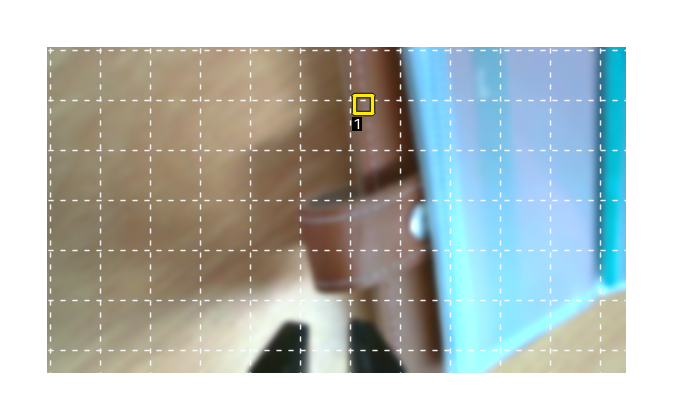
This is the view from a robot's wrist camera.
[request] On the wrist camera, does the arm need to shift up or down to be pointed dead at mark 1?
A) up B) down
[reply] A
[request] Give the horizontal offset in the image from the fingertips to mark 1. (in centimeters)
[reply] right 0.7cm
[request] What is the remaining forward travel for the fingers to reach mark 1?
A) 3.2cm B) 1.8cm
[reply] B
